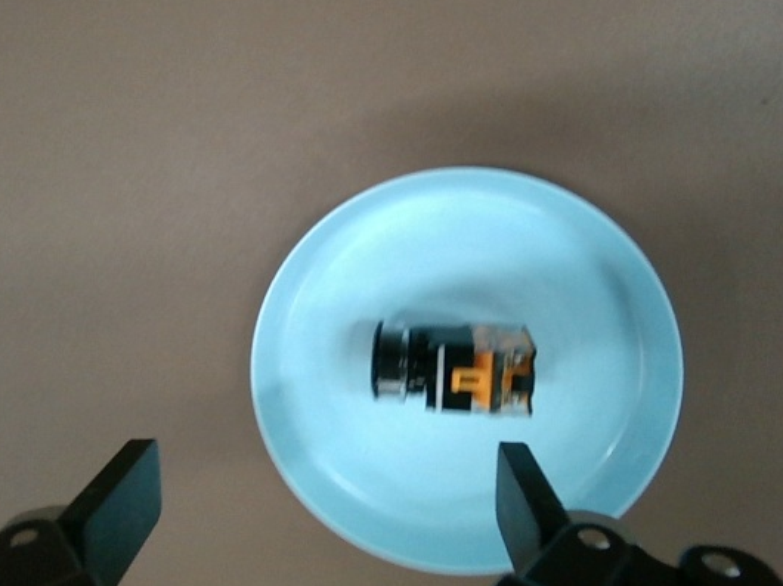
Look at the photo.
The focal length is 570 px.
- left/right shift for the blue plate at column 449, row 245: right 0.048m
